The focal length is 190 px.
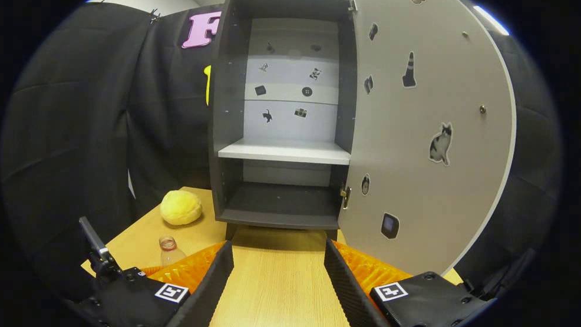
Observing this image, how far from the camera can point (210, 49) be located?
24.52 inches

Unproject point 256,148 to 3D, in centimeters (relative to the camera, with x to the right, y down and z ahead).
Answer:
(-9.2, -4.5, 49.8)

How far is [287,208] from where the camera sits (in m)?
0.561

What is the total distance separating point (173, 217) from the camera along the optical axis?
1.734 feet

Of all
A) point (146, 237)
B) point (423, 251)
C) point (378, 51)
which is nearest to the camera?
point (423, 251)

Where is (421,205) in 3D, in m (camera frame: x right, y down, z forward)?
(0.165, 0.058, 0.189)

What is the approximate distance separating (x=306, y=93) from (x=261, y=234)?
589 mm

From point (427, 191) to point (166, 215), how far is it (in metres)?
0.702

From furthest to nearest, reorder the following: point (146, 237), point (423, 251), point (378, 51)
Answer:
point (146, 237) → point (378, 51) → point (423, 251)

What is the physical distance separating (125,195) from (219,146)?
64.6 cm

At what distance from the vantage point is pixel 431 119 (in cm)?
17.2

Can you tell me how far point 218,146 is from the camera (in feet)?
1.464

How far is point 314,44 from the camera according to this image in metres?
0.594

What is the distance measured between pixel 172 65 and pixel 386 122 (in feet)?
2.783

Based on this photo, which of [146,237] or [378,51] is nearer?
[378,51]

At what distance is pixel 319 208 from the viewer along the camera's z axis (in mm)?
575

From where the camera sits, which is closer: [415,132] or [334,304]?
[415,132]

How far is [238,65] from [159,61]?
481 mm

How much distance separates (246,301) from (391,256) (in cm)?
34.3

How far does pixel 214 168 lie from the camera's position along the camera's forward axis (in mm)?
439

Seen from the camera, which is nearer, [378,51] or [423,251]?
[423,251]

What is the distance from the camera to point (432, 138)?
0.171m

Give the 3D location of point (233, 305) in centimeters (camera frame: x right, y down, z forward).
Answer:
(-12.7, 37.7, 30.6)
